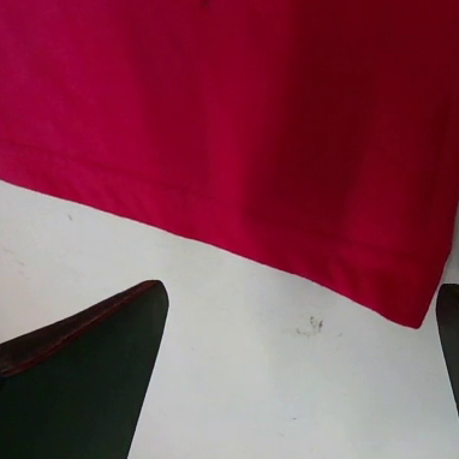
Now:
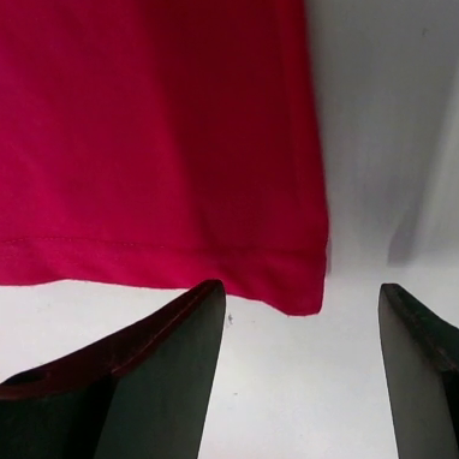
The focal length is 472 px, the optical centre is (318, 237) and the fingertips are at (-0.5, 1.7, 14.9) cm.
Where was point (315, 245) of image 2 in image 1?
[435, 255]
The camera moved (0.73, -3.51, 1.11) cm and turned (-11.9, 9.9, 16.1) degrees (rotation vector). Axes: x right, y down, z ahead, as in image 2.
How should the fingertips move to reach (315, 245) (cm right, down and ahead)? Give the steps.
In image 1: (435, 255)
Lens distortion: small
Corrected for the turn = (435, 255) rotated by (11.9, -9.9, -16.1) degrees = (340, 136)
Parallax in y = 136 - 245 = -109 px
Pixels from centre = 136 - 237 = -101 px
Depth = (focal length * move down - pixels from centre * move ahead) / parallax = (472 * (-3.51) - (-101) * 1.11) / (-109) = (-1656.72 - (-112.11)) / (-109) = -1544.61 / (-109) = 14.2 cm
Right of the camera = (x - centre x) * depth / focal length = (315 - 318) * 14.2 / 472 = -0.1 cm
Down from the camera = (y - centre y) * depth / focal length = (245 - 237) * 14.2 / 472 = 0.2 cm
Offset = (right, down, depth) - fingertips = (-0.1, 0.2, 14.2) - (-0.5, 1.7, 14.9) = (0.4, -1.5, -0.7) cm
Between the fingers? maybe
